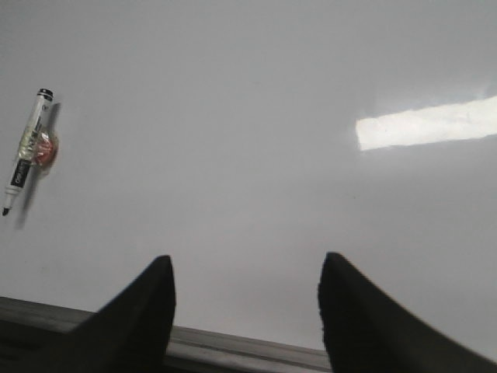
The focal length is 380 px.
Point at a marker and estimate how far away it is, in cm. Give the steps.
Pixel: (39, 116)
Endpoints: (4, 215), (47, 89)
Span in pixels = √((47 - 4)² + (215 - 89)²) = 133 px
True span ≈ 14.0 cm
Depth = focal length · true span / span in pixels = 380 · 14.0 / 133 = 40.0 cm
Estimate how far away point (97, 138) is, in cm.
38.6
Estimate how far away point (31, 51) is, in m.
0.479
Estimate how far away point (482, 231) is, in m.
0.230
